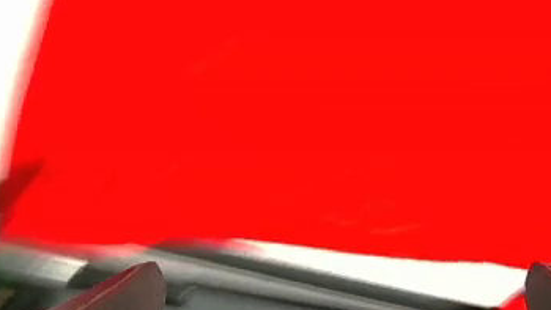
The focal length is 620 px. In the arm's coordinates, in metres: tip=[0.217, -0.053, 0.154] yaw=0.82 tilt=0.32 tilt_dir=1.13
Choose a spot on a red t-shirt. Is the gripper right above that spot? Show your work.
Red t-shirt: at (471, 21)
Going straight down, the gripper lands at: (238, 7)
Offset right in the picture ≈ 0.102 m
Offset up in the picture ≈ -0.020 m
Picture right, in the arm's axes = (cos(yaw), sin(yaw)) = (cos(0.82), sin(0.82)) = (0.682, 0.731)
Picture up, in the arm's axes = (-sin(yaw), cos(yaw)) = (-0.731, 0.682)
Move = offset right * picture right + offset up * picture up = 0.102 * (0.682, 0.731) + (-0.020) * (-0.731, 0.682) = (0.084, 0.061) m
Goal = tip + move = (0.217, -0.053) + (0.084, 0.061) = (0.301, 0.008) m
Length of the move = sqrt(0.084^2 + 0.061^2) = 0.104 m
Lined up (within 0.02 m)? 0.104 >= 0.02, so no
